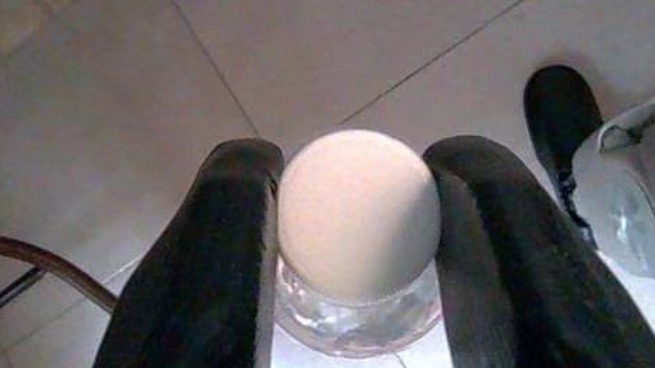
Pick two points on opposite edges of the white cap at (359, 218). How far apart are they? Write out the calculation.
Actual size ≈ 2.6 cm
Endpoints: (359, 130), (359, 302)
Apparent size = 302 - 130 = 172 px
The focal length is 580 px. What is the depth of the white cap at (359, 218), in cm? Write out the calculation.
Distance from the camera = focal length · actual size / apparent size = 580 · 2.6 / 172 = 8.8 cm
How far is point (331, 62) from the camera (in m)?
0.674
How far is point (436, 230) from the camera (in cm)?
8.6
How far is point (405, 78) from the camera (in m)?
0.645
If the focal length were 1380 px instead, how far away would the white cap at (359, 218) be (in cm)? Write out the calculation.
Distance from the camera = focal length · actual size / apparent size = 1380 · 2.6 / 172 = 20.9 cm
